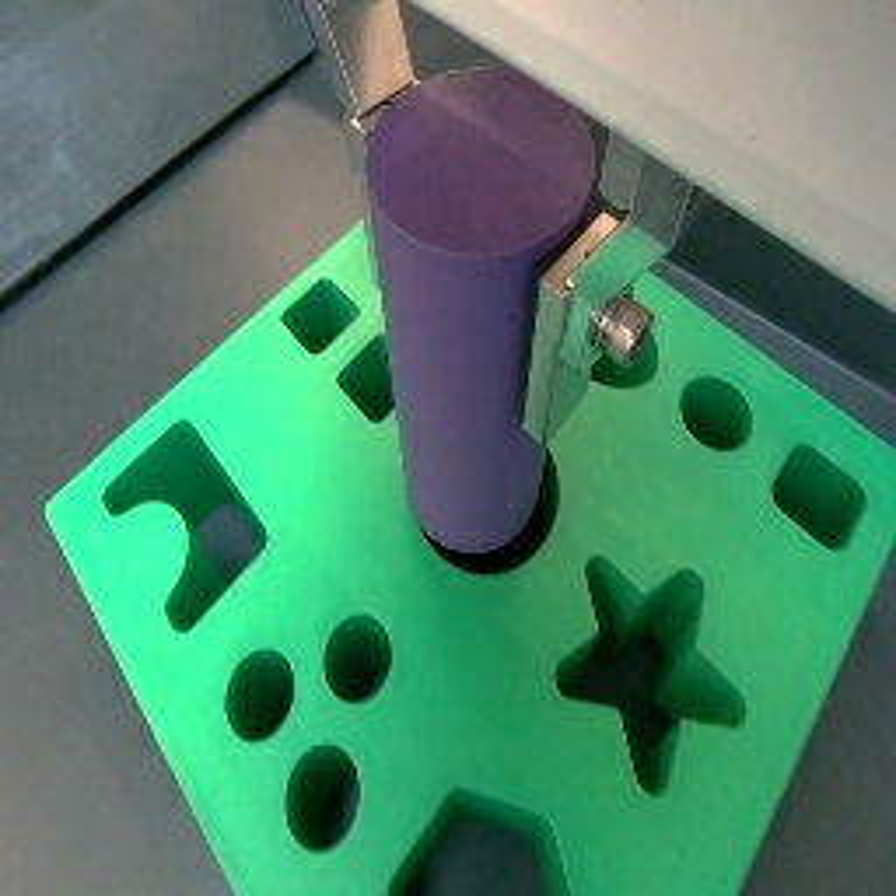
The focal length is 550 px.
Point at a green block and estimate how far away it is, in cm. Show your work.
Pixel: (631, 705)
Endpoints: (71, 561), (883, 561)
Size in the image = 883 - 71 = 812 px
Real size ~ 27.5 cm
Depth = focal length * real size / size in the image = 550 * 27.5 / 812 = 18.6 cm
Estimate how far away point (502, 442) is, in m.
0.147
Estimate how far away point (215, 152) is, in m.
0.369
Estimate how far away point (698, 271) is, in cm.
29.7
